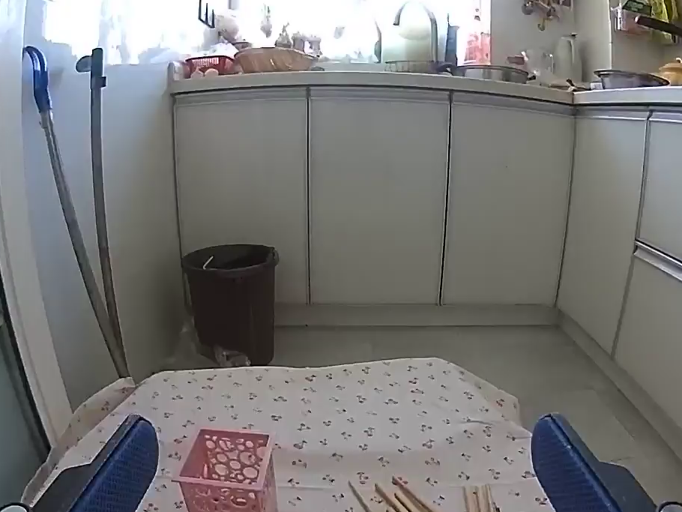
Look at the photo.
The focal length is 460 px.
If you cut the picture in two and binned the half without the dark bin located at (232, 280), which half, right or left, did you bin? Right
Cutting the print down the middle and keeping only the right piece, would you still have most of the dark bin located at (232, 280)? No
